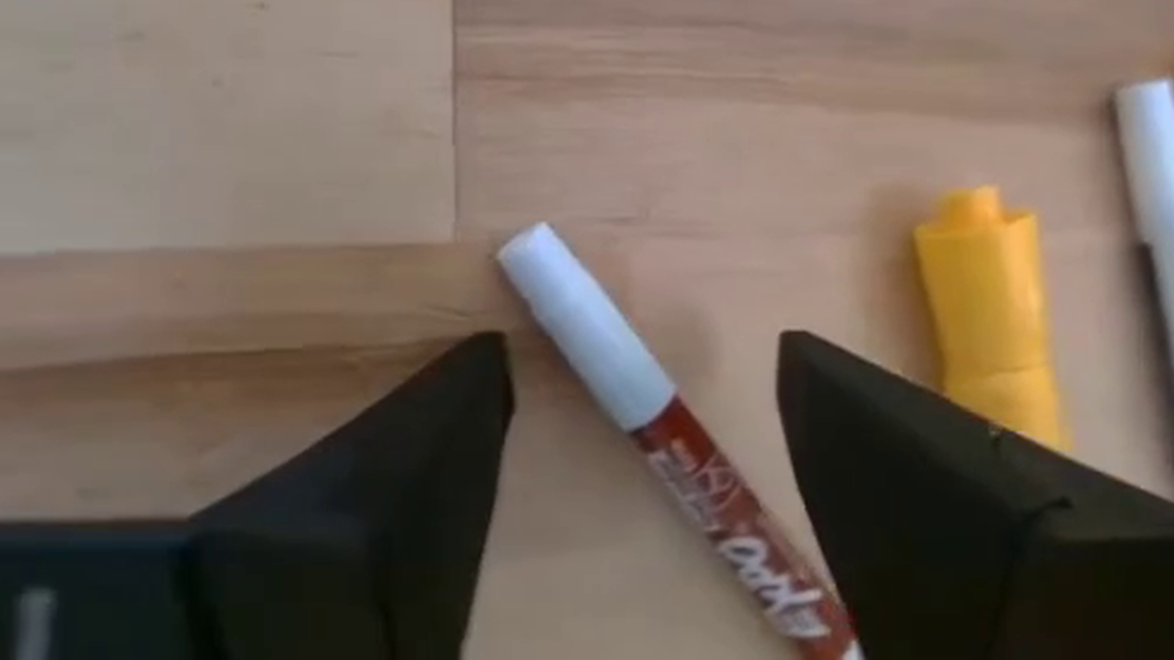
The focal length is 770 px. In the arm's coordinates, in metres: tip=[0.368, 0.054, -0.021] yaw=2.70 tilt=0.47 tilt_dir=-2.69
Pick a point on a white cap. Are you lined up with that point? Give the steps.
White cap: pixel (572, 306)
Spot straight below the gripper: (646, 373)
Gap right in the picture ≈ -0.015 m
Gap up in the picture ≈ 0.012 m
Picture right, in the arm's axes = (cos(yaw), sin(yaw)) = (cos(2.70), sin(2.70)) = (-0.904, 0.427)
Picture up, in the arm's axes = (-sin(yaw), cos(yaw)) = (-0.427, -0.904)
Move = gap right * picture right + gap up * picture up = -0.015 * (-0.904, 0.427) + 0.012 * (-0.427, -0.904) = (0.008, -0.017) m
Target = tip + move = (0.368, 0.054) + (0.008, -0.017) = (0.376, 0.037) m
Length of the move = sqrt(0.008^2 + (-0.017)^2) = 0.019 m
Lined up (within 0.02 m)? 0.019 < 0.02, so yes
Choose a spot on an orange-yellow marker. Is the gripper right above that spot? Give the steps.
Orange-yellow marker: pixel (979, 241)
Spot straight below the gripper: (646, 373)
Gap right in the picture ≈ 0.040 m
Gap up in the picture ≈ 0.019 m
Picture right, in the arm's axes = (cos(yaw), sin(yaw)) = (cos(2.70), sin(2.70)) = (-0.904, 0.427)
Picture up, in the arm's axes = (-sin(yaw), cos(yaw)) = (-0.427, -0.904)
Move = gap right * picture right + gap up * picture up = 0.040 * (-0.904, 0.427) + 0.019 * (-0.427, -0.904) = (-0.044, 0.000) m
Target = tip + move = (0.368, 0.054) + (-0.044, 0.000) = (0.324, 0.054) m
Length of the move = sqrt((-0.044)^2 + 0.000^2) = 0.044 m
Lined up (within 0.02 m)? 0.044 >= 0.02, so no
